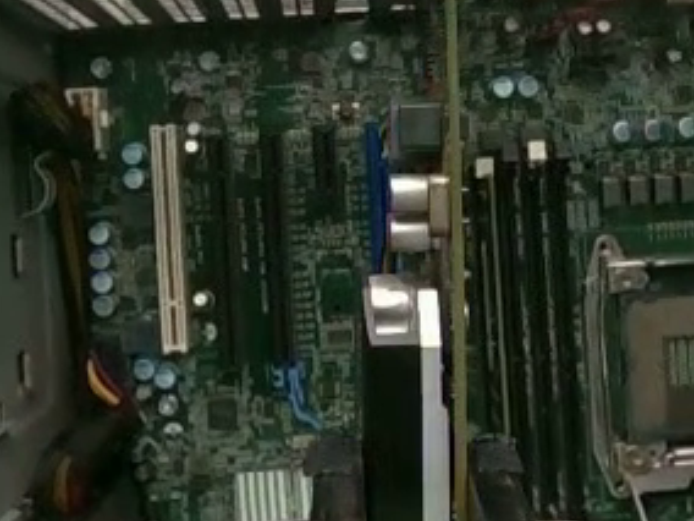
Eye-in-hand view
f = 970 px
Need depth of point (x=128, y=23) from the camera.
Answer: About 35.0 cm.
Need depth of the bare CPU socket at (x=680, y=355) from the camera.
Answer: About 38.2 cm.
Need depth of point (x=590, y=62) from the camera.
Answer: About 36.7 cm.
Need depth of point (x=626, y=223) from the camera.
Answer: About 37.8 cm.
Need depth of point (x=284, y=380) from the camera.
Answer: About 37.6 cm.
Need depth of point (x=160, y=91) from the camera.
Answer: About 37.1 cm.
